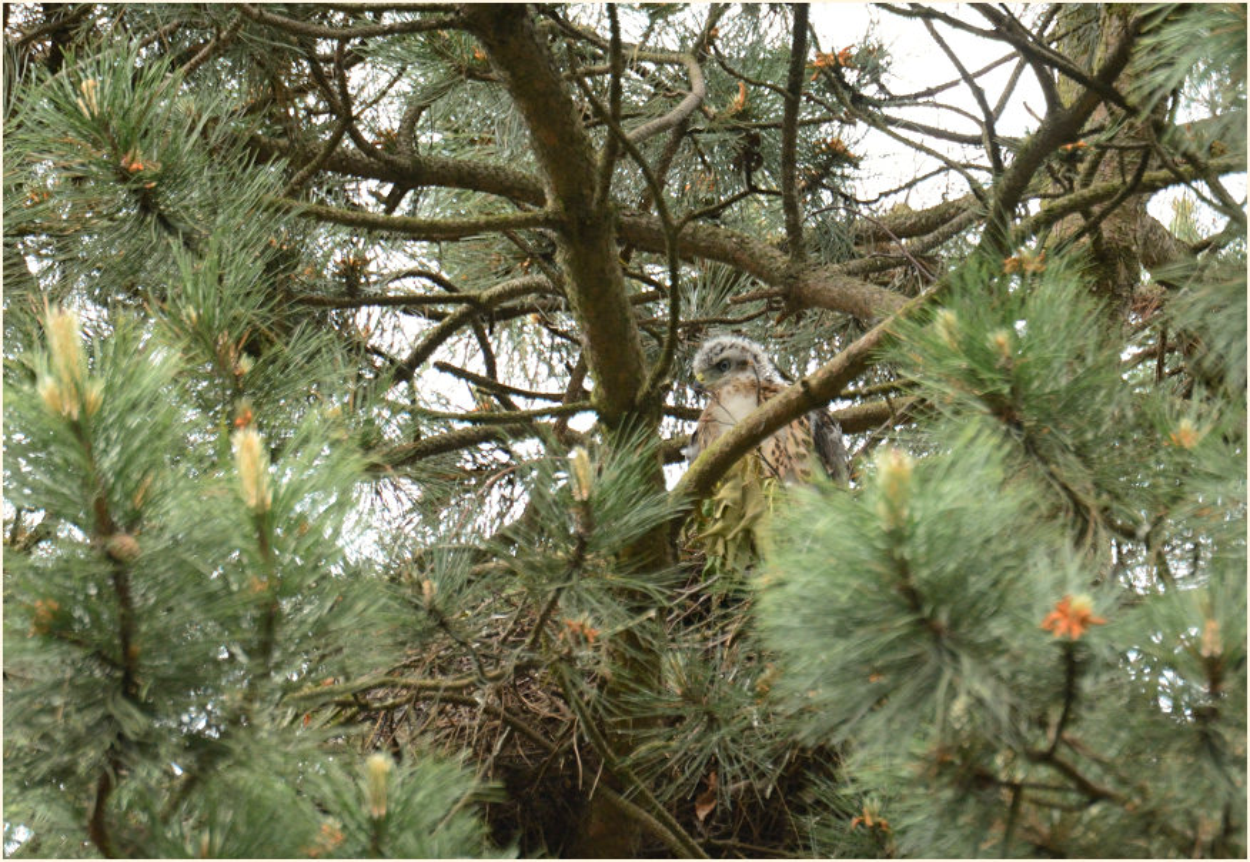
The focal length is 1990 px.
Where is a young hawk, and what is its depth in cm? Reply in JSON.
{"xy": [751, 388], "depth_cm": 174.3}
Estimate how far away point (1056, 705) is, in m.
0.999
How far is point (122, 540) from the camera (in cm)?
101.5
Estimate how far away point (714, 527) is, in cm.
160.8
